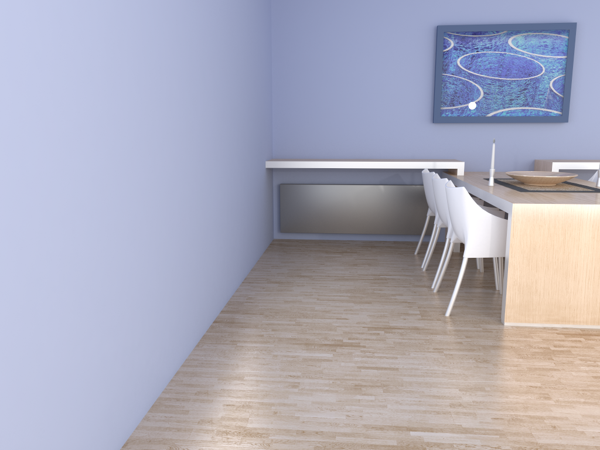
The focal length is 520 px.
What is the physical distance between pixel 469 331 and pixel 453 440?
3.70 feet

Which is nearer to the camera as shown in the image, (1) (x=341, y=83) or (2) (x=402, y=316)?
(2) (x=402, y=316)

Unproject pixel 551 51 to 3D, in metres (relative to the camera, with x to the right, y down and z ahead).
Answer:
(2.34, -1.61, 4.83)

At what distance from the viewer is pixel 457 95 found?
4986 millimetres

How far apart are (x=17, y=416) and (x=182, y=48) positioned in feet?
5.81

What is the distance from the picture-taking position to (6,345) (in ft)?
4.04

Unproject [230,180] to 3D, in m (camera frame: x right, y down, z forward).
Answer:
(-0.47, -0.30, 3.49)

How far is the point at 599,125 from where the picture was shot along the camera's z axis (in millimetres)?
4970

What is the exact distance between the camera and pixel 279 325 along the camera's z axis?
304 centimetres

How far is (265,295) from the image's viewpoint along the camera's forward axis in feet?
11.8

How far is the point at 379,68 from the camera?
200 inches

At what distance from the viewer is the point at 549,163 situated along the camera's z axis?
471 cm

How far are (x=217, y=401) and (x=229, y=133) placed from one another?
1.85 metres

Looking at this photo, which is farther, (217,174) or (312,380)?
(217,174)

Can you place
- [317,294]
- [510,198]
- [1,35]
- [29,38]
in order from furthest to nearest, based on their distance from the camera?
[317,294] > [510,198] > [29,38] > [1,35]

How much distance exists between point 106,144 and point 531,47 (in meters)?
4.42

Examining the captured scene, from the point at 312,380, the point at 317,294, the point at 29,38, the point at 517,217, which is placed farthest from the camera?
the point at 317,294

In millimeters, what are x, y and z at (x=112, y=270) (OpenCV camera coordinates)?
(-640, 157, 1778)

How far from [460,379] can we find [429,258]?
1887 millimetres

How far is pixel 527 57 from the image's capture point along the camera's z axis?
16.0 ft

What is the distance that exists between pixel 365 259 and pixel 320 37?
2221 mm

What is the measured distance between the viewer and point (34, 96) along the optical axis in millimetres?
1323

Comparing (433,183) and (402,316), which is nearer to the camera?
(402,316)
